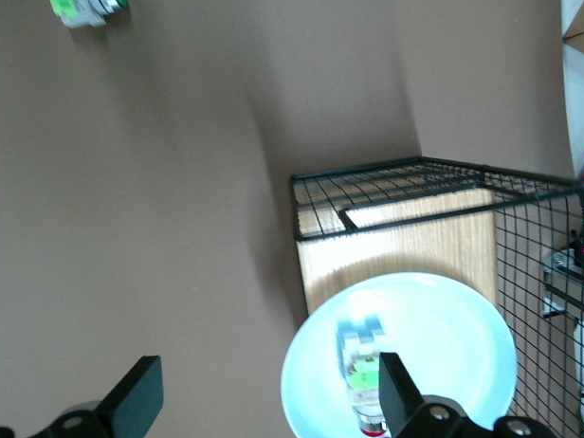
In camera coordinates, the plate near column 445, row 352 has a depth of 30 centimeters.
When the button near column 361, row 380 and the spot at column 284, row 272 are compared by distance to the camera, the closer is the button near column 361, row 380.
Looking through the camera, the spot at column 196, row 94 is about 40 centimeters away.
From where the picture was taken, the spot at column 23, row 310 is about 46 centimeters away.
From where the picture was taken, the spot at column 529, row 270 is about 45 centimeters away.
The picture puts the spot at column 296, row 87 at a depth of 40 centimeters.
